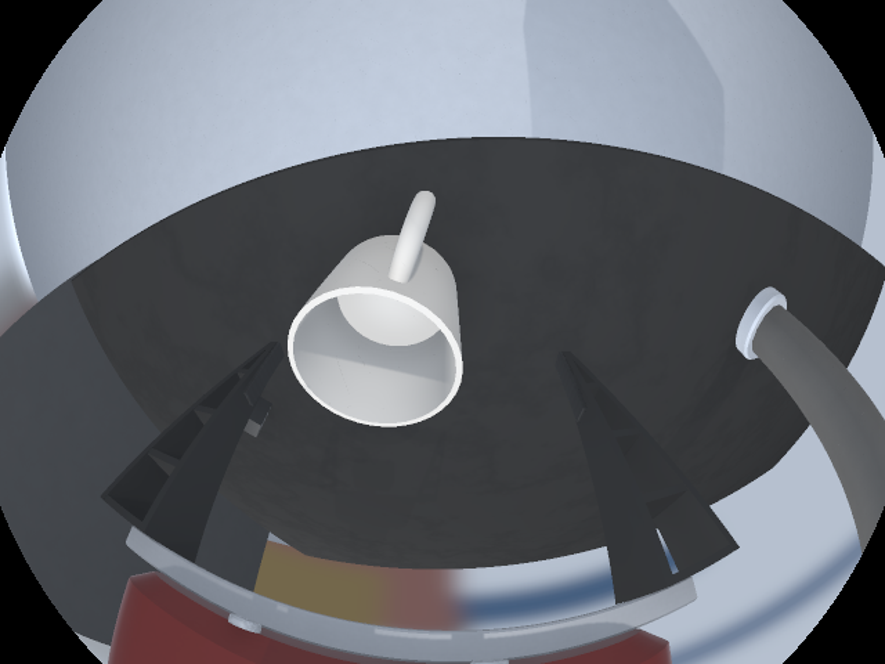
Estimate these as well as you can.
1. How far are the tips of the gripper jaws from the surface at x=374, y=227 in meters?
0.113 m
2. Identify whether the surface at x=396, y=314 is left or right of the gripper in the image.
Left
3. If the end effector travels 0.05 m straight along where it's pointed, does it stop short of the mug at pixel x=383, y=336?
Yes
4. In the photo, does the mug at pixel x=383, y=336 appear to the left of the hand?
Yes
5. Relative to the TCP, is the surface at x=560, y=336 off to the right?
Yes
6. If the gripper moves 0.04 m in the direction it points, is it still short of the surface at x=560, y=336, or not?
Yes
